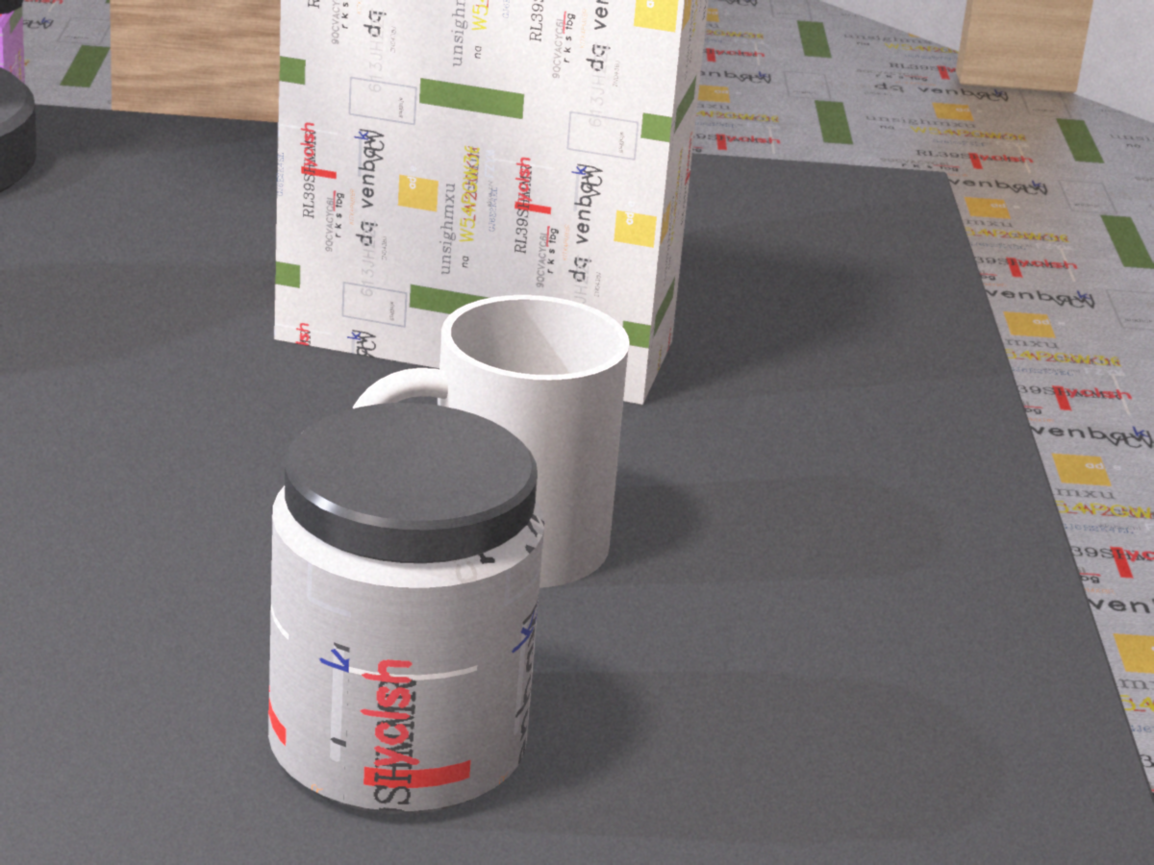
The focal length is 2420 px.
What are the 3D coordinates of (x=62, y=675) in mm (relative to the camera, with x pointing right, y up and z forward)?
(-174, -82, 817)

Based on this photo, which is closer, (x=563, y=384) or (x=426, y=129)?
(x=563, y=384)

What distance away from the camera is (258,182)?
1199mm

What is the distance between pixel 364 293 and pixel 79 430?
0.452 feet

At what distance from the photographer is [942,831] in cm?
77.9

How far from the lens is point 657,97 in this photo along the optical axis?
0.957 metres

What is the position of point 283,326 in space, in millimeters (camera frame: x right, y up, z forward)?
(-127, 46, 1044)

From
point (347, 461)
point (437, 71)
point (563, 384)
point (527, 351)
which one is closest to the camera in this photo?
point (347, 461)

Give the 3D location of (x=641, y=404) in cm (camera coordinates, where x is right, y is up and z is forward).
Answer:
(2.7, 1.2, 102.1)

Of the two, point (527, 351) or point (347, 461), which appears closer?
point (347, 461)

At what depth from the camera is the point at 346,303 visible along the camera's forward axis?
3.384 ft

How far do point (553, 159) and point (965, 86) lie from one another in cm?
266.3

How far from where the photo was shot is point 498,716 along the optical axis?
75.7 cm

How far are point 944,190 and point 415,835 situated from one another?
61.2cm

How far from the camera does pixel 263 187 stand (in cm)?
119.4

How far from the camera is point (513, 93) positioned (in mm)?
970

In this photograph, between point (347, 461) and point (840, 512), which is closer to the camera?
point (347, 461)

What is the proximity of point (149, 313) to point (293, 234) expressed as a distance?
8.5 cm

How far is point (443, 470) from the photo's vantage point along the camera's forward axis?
74.0 centimetres

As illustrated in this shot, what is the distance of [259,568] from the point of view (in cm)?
88.6

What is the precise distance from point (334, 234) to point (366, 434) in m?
0.278

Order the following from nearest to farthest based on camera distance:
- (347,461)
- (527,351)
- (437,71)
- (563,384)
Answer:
(347,461) → (563,384) → (527,351) → (437,71)
